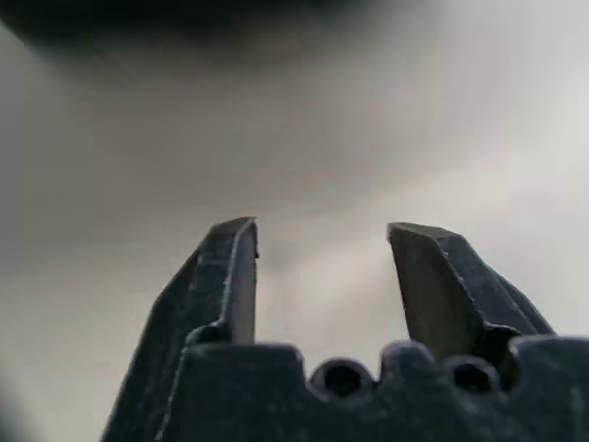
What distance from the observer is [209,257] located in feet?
0.251

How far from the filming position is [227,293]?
0.069 meters

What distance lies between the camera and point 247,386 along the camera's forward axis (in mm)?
56

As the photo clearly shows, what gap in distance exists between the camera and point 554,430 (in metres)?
0.051

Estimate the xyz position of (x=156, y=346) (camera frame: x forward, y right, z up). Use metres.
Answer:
(0.062, -0.020, -0.018)

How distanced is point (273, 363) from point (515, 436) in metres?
0.031

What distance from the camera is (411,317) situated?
0.094 meters

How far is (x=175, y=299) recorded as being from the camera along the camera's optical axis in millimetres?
68

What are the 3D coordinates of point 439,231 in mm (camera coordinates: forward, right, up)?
(90, 30, -2)

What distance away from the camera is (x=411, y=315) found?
0.307 feet

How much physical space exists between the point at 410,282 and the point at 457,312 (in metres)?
0.024

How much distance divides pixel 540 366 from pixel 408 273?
4.1 cm

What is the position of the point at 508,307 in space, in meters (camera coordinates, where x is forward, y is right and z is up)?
(0.066, 0.033, -0.013)

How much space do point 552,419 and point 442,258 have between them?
0.031 m

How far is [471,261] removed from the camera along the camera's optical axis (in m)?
0.074

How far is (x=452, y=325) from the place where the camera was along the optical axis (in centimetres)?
7.2

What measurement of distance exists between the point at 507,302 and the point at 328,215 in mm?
68

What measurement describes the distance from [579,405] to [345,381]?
1.16 inches
